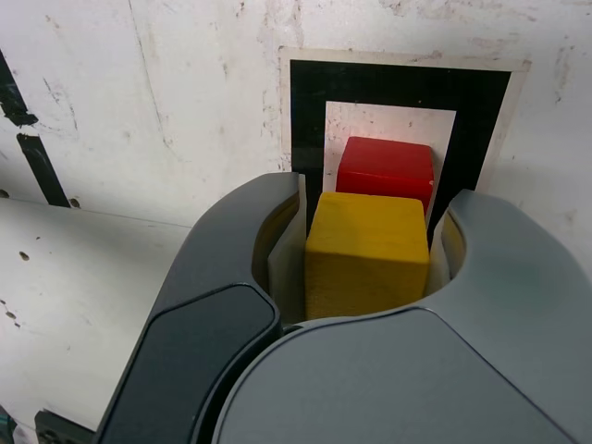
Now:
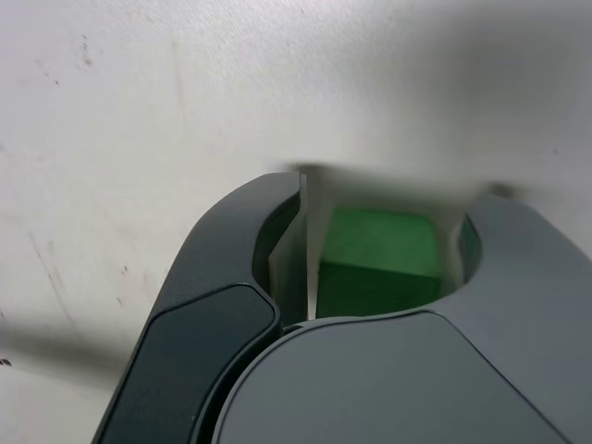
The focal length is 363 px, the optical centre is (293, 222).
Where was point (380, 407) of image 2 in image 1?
on the gripper
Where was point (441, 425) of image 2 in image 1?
on the gripper
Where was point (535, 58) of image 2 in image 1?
out of view
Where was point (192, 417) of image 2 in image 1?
on the gripper
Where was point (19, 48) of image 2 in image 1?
out of view
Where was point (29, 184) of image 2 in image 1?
out of view
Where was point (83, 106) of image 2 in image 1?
out of view
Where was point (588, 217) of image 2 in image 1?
out of view
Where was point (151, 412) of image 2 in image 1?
on the gripper
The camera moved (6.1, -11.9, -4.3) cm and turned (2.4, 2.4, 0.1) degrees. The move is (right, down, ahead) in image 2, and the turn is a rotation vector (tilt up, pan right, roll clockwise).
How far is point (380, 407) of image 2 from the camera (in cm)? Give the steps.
Same point in image 1: it moves with the camera, so can't triangulate
Depth ≈ 5.2 cm
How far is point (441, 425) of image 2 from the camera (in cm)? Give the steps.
Same point in image 1: it moves with the camera, so can't triangulate
Depth ≈ 4.9 cm
